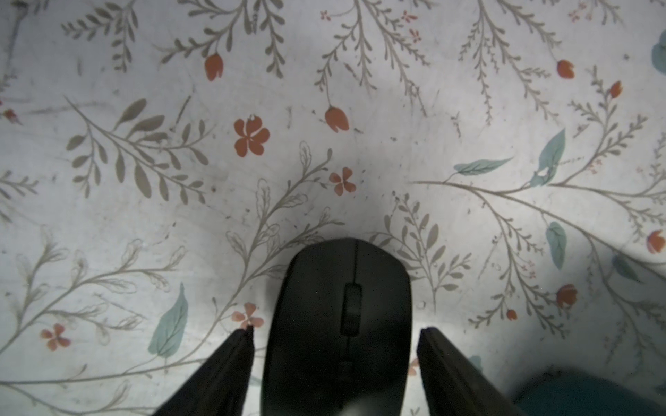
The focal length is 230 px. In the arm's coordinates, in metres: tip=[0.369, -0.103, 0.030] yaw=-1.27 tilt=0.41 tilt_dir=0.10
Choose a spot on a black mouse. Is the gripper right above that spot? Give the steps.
Black mouse: at (339, 324)
Spot straight below the gripper: (333, 339)
Error right in the picture ≈ 0.001 m
Error up in the picture ≈ 0.010 m
Picture right, in the arm's axes = (cos(yaw), sin(yaw)) = (cos(-1.27), sin(-1.27)) = (0.296, -0.955)
Picture up, in the arm's axes = (-sin(yaw), cos(yaw)) = (0.955, 0.296)
Move = error right × picture right + error up × picture up = 0.001 × (0.296, -0.955) + 0.010 × (0.955, 0.296) = (0.010, 0.002) m
New position = tip + move = (0.369, -0.103) + (0.010, 0.002) = (0.379, -0.101) m
Distance to move = √(0.010² + 0.002²) = 0.010 m
Lined up (within 0.02 m)? 0.010 < 0.02, so yes
